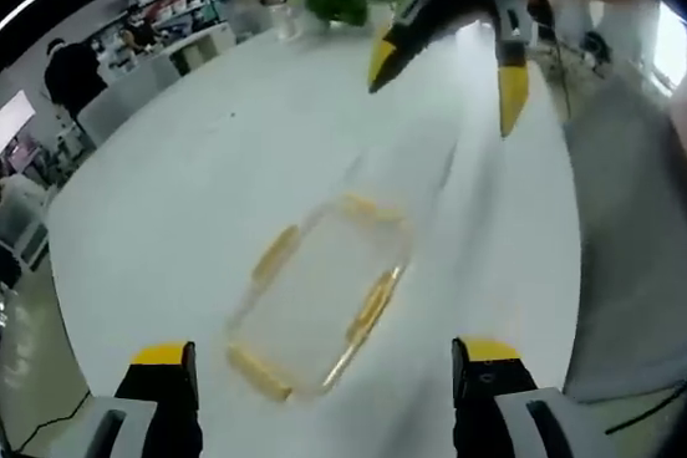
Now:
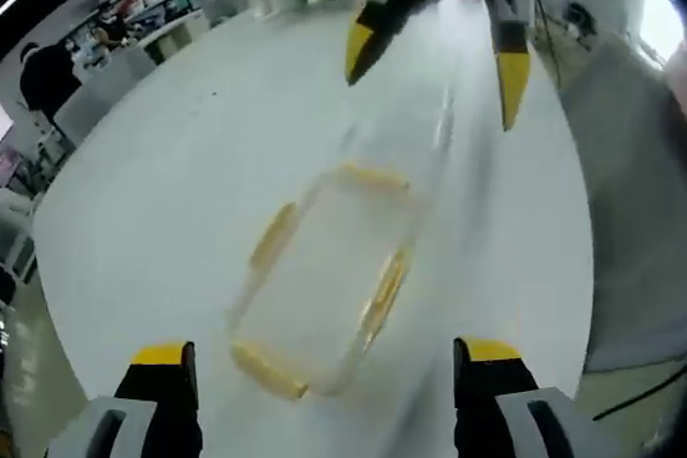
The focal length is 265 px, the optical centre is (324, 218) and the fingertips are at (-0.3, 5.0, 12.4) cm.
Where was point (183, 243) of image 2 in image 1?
[193, 251]
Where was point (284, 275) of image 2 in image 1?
[282, 288]
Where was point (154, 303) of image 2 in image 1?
[161, 303]
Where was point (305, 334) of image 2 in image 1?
[296, 342]
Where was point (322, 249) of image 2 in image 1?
[318, 268]
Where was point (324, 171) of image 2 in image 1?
[327, 198]
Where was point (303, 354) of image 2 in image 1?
[293, 360]
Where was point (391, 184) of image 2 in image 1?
[388, 216]
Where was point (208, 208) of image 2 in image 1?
[219, 221]
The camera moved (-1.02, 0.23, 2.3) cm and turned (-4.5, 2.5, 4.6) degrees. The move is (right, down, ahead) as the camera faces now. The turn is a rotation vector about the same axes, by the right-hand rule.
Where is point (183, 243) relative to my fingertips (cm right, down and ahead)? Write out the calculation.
In image 1: (193, 251)
Lens distortion: too large to triangulate
Depth ≈ 25.0 cm
Right of the camera ≈ -14.8 cm
Down from the camera ≈ 2.6 cm
From the fingertips = (right, down, depth) − fingertips = (-14.8, 2.6, 25.0) − (-0.3, 5.0, 12.4) = (-14.5, -2.4, 12.6) cm
If I closed now, would that point be between the fingertips? no
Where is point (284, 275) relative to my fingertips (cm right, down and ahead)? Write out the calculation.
In image 1: (282, 288)
Lens distortion: small
Without the rotation = (282, 288) rotated by (4.5, -2.5, -4.6) degrees = (276, 270)
Parallax in x = 276 − 284 = -8 px, too small to triangulate
Depth ≈ 21.2 cm
Right of the camera = (x − centre x) × depth / focal length = (284 − 324) × 21.2 / 265 = -3.2 cm
Down from the camera = (y − centre y) × depth / focal length = (275 − 218) × 21.2 / 265 = 4.6 cm
From the fingertips = (right, down, depth) − fingertips = (-3.2, 4.6, 21.2) − (-0.3, 5.0, 12.4) = (-2.9, -0.4, 8.8) cm
If I closed now, would that point be between the fingertips? no
